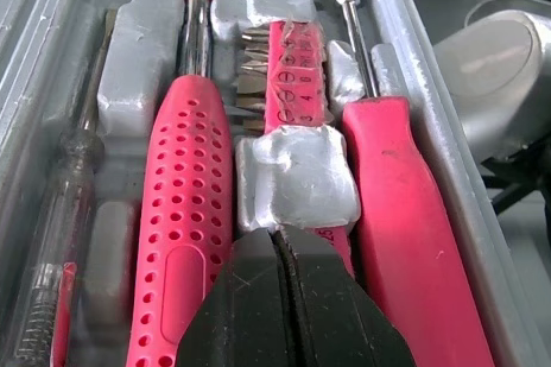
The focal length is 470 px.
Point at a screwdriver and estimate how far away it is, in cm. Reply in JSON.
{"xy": [419, 253], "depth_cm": 10.5}
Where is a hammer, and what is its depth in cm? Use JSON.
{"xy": [183, 232], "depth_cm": 10.4}
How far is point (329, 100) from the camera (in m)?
0.14
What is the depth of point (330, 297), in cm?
7.0
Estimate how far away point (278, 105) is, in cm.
13.2
